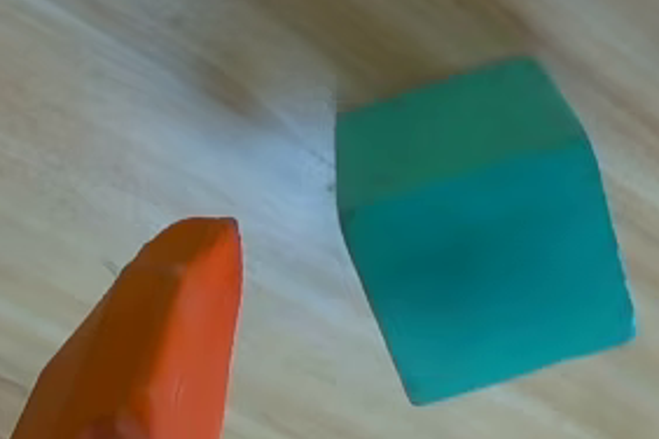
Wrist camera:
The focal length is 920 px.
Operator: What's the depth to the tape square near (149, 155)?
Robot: I don't see any tape square in this image.
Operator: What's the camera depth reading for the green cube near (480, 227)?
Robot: About 0.142 m.
